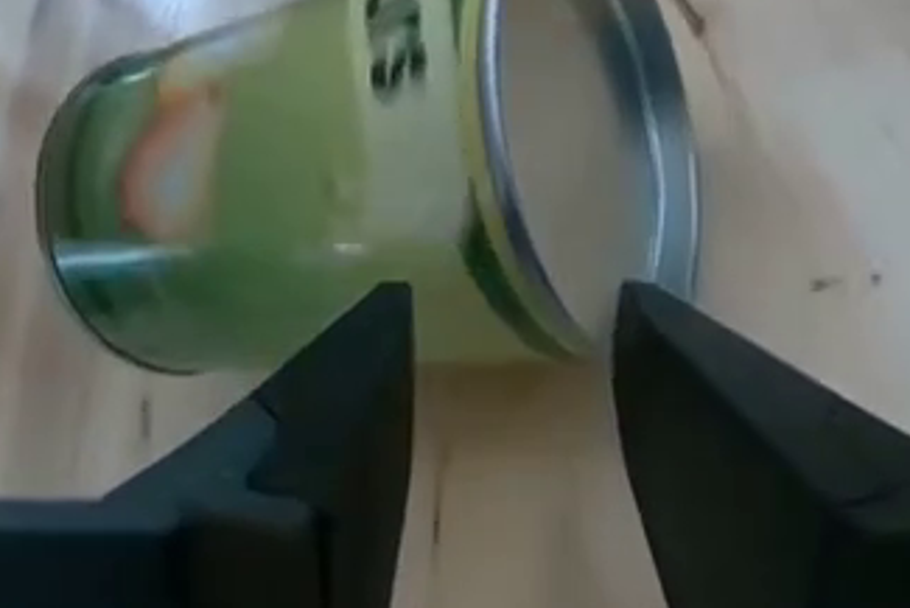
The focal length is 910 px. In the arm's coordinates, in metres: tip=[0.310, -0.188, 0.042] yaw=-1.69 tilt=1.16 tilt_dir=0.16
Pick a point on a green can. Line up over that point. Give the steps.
Green can: at (334, 166)
Where the gripper would land: (678, 475)
Gap right in the picture ≈ -0.023 m
Gap up in the picture ≈ 0.029 m
Picture right, in the arm's axes = (cos(yaw), sin(yaw)) = (cos(-1.69), sin(-1.69)) = (-0.119, -0.993)
Picture up, in the arm's axes = (-sin(yaw), cos(yaw)) = (0.993, -0.119)
Move = gap right · picture right + gap up · picture up = -0.023 · (-0.119, -0.993) + 0.029 · (0.993, -0.119) = (0.032, 0.019) m
New position = tip + move = (0.310, -0.188) + (0.032, 0.019) = (0.342, -0.169) m
Length of the move = √(0.032² + 0.019²) = 0.037 m
Already lined up (within 0.02 m)? 0.037 ≥ 0.02, so no
